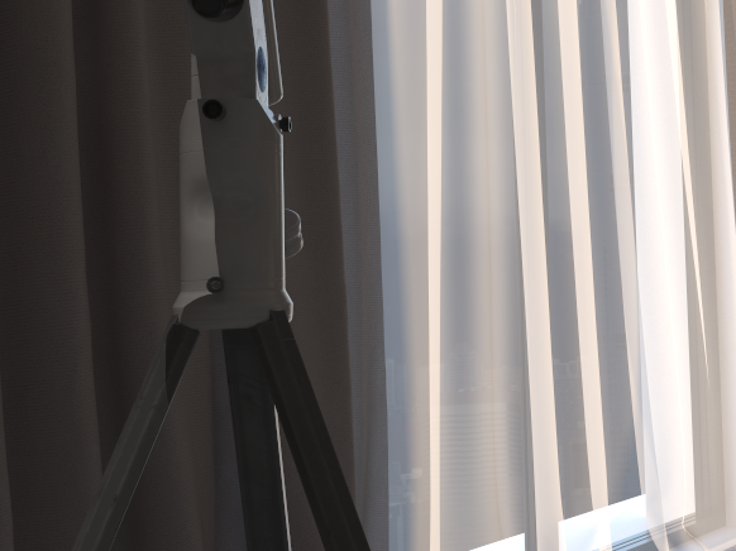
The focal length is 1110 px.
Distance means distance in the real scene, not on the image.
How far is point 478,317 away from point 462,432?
23cm

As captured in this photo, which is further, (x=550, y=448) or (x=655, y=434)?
(x=655, y=434)

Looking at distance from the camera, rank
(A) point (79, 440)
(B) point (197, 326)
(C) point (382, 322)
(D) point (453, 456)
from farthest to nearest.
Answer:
(D) point (453, 456) > (C) point (382, 322) > (A) point (79, 440) > (B) point (197, 326)

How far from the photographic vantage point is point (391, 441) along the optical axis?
2.08m

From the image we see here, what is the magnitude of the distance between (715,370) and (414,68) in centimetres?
140

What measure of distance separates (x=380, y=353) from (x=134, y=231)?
541 mm

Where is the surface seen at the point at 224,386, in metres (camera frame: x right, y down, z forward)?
(-0.21, 0.17, 1.77)

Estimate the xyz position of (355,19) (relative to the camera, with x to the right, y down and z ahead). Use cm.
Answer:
(-2, -44, 195)

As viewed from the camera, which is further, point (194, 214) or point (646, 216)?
point (646, 216)

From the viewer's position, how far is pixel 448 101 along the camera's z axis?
2266 millimetres

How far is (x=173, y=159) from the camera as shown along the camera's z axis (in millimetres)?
1654

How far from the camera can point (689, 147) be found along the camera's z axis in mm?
2962

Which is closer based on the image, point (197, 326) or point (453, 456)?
point (197, 326)

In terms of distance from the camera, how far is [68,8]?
1.53m

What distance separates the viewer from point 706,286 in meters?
2.99

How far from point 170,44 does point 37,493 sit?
2.08ft

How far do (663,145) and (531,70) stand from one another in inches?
25.9

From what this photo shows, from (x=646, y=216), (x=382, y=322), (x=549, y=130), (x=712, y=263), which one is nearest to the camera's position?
(x=382, y=322)

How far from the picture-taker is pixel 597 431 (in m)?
2.46

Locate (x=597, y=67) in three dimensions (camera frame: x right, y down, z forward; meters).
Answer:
(0.54, -0.49, 2.58)

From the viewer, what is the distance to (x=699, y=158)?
9.74 feet

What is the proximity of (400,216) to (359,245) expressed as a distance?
23 centimetres

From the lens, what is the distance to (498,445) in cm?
234
